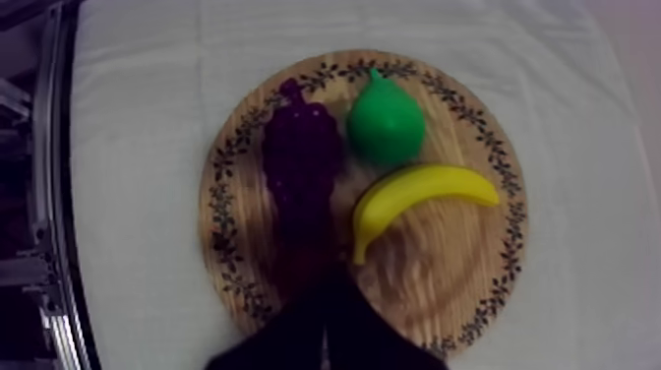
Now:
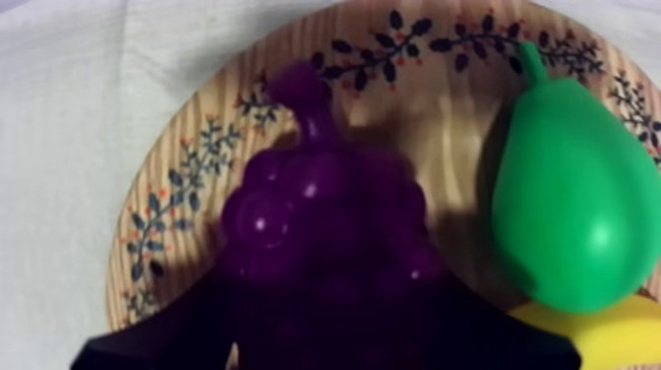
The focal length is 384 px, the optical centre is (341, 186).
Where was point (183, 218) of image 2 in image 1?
[242, 148]
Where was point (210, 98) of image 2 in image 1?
[253, 99]
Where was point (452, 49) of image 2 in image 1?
[347, 74]
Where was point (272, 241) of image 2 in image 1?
[291, 130]
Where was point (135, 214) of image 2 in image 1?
[219, 149]
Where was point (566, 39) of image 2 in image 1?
[396, 64]
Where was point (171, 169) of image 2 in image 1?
[236, 128]
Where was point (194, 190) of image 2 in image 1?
[247, 136]
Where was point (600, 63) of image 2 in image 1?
[415, 71]
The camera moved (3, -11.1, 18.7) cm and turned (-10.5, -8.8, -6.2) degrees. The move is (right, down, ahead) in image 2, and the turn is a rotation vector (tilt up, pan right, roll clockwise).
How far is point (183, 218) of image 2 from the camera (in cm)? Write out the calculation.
Same point in image 1: (242, 148)
Lens distortion: too large to triangulate
Depth ≈ 13.6 cm
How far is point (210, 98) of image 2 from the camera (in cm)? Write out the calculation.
Same point in image 1: (253, 99)
Lens distortion: too large to triangulate
Depth ≈ 13.1 cm
